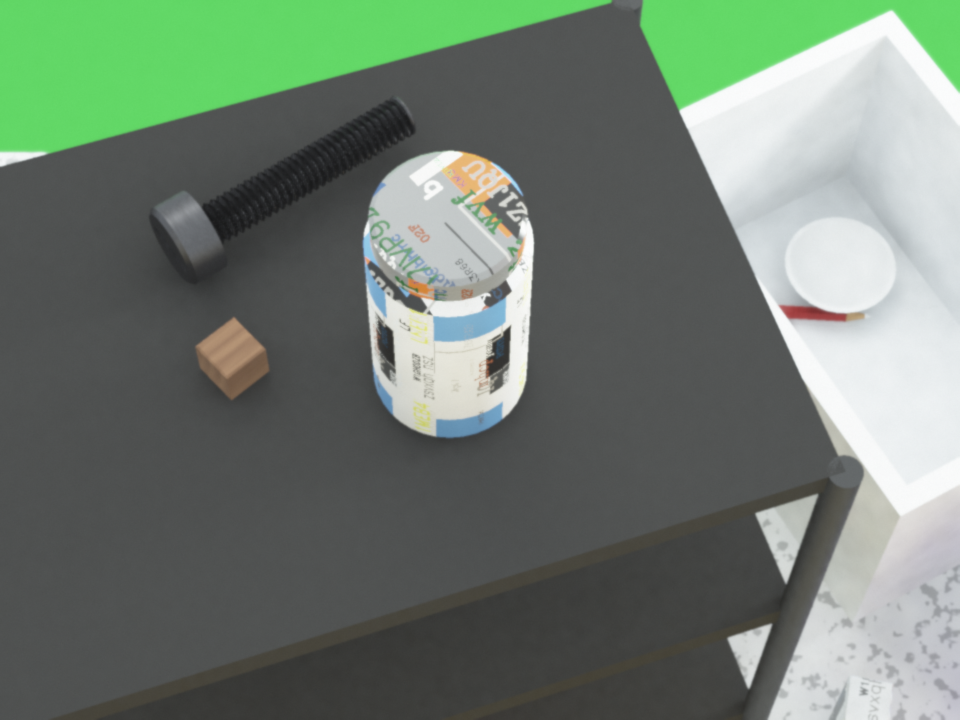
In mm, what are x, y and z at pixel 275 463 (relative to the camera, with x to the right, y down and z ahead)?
(-86, 43, 886)

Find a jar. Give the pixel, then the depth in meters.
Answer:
(448, 292), 0.784 meters

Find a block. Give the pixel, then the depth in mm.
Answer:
(232, 358), 886 mm

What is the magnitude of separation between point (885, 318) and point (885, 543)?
257 mm

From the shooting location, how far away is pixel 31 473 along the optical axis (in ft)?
2.898

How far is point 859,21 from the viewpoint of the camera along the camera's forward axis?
8.547ft

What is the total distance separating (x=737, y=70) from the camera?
2.569m

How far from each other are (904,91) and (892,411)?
21.5 cm

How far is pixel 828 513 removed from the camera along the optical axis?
90.8cm

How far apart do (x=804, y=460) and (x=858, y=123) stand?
2.025 feet

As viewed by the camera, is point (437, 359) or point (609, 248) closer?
point (437, 359)

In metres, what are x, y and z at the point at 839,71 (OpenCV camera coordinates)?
(0.235, -0.188, 1.378)

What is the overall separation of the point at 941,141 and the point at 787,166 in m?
0.124

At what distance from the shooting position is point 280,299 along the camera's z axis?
92.4 cm

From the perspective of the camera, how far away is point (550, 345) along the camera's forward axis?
91.4cm

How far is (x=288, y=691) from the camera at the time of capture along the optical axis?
999mm

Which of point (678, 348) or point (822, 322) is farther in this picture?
point (822, 322)

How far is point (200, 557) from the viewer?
86.6 cm

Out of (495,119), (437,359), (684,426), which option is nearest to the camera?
(437,359)
